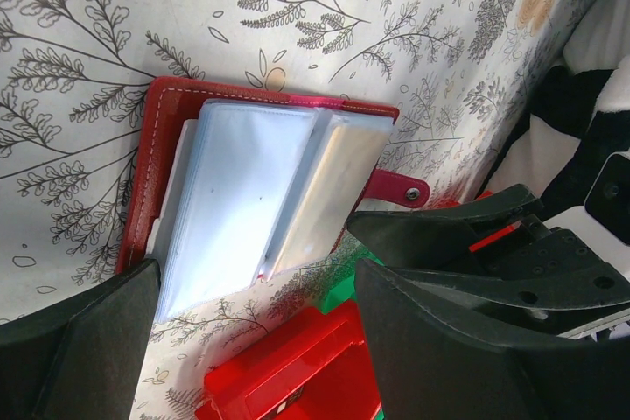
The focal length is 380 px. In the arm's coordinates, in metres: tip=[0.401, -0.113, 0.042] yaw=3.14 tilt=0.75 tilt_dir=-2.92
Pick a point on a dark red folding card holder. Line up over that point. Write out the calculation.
Dark red folding card holder: at (178, 96)
Going straight down, the gripper lands at: (230, 237)
Gap right in the picture ~ -0.012 m
Gap up in the picture ~ 0.064 m
Picture right, in the arm's axes = (cos(yaw), sin(yaw)) = (cos(3.14), sin(3.14)) = (-1.000, 0.002)
Picture up, in the arm's axes = (-sin(yaw), cos(yaw)) = (-0.002, -1.000)
Move = gap right * picture right + gap up * picture up = -0.012 * (-1.000, 0.002) + 0.064 * (-0.002, -1.000) = (0.012, -0.064) m
Target = tip + move = (0.401, -0.113) + (0.012, -0.064) = (0.413, -0.177) m
Distance to move = sqrt(0.012**2 + (-0.064)**2) = 0.065 m
Lined up already (within 0.02 m)? 0.065 >= 0.02, so no
